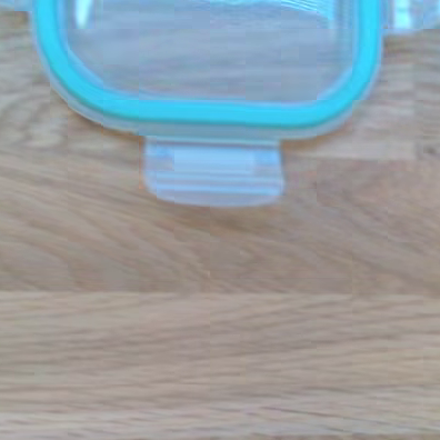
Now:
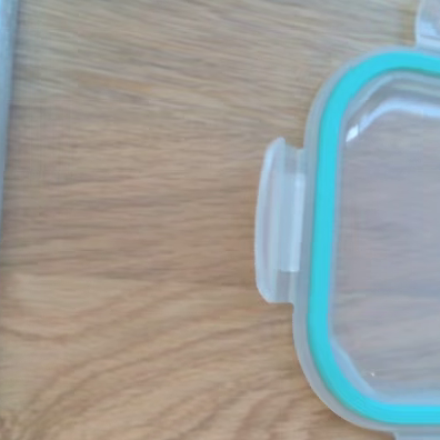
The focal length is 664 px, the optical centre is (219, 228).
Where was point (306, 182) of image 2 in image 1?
out of view
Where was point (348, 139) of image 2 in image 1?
out of view
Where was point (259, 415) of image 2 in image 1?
[10, 116]
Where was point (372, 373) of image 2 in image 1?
[126, 83]
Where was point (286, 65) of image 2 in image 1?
out of view
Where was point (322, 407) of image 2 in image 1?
[75, 112]
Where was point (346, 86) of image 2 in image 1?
out of view
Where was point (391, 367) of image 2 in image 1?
[146, 77]
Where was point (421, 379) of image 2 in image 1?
[179, 89]
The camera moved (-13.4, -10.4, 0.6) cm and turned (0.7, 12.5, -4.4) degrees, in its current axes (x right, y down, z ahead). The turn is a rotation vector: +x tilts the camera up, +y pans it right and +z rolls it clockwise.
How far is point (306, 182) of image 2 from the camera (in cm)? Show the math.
In image 1: out of view, so can't triangulate
Depth ~ 22.0 cm
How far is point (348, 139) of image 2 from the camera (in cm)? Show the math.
In image 1: out of view, so can't triangulate
Depth ~ 22.7 cm
